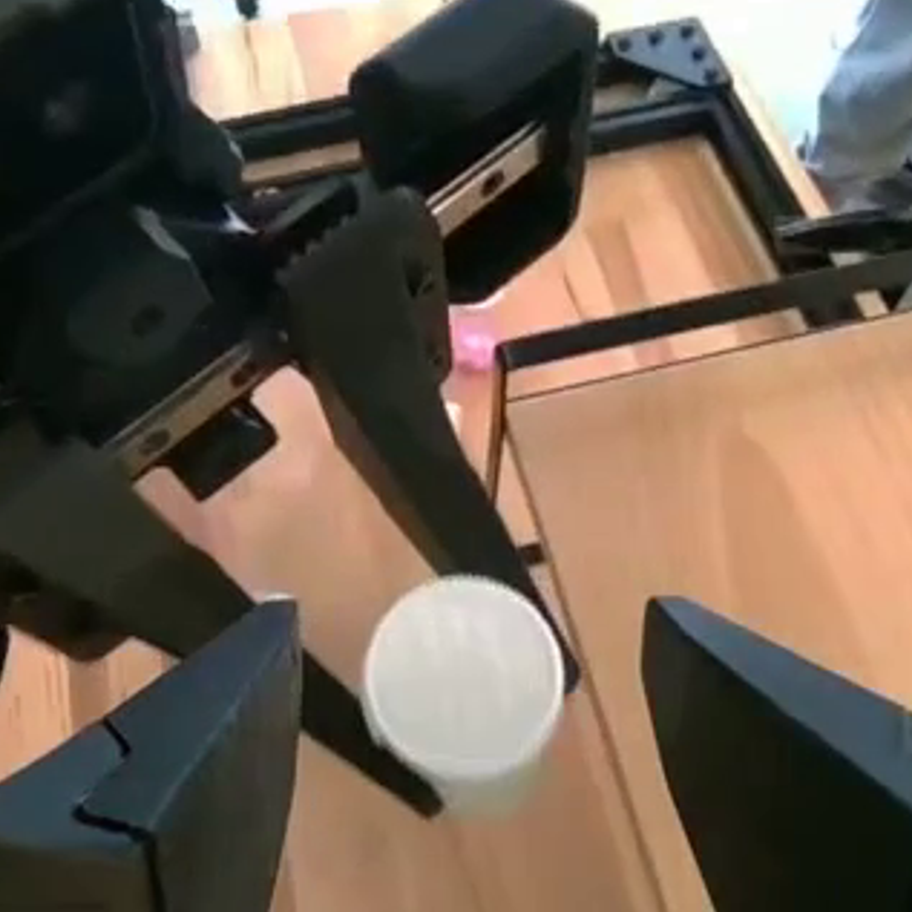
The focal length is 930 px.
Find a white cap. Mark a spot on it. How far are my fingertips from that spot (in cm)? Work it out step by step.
Where the fingertips would meet: at (489, 633), depth ≈ 10.9 cm
White cap: at (458, 671), depth ≈ 12.0 cm
Ahead = object depth − fingertip depth = 12.0 − 10.9 = 1.1 cm
Right of the fingertips ≈ -0.3 cm
Down from the fingertips ≈ 0.7 cm
Straight-line distance = √(ahead² + right² + down²) = √(1.1² + (-0.3)² + 0.7²) = 1.3 cm
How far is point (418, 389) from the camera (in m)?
0.152
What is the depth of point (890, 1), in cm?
118.2
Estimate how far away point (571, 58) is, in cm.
16.2
